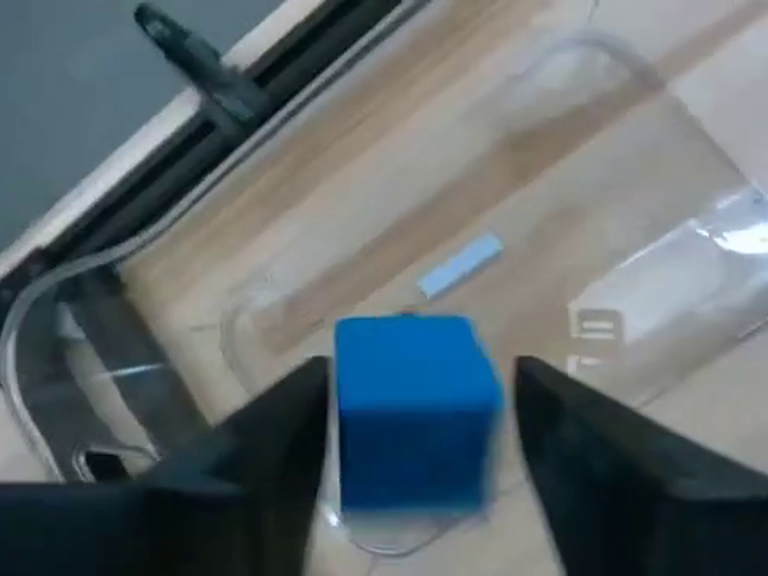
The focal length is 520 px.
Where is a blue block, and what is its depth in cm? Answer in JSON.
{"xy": [420, 400], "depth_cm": 9.5}
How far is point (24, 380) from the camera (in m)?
0.26
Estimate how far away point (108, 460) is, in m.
0.26
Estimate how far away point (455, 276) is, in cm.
22.5
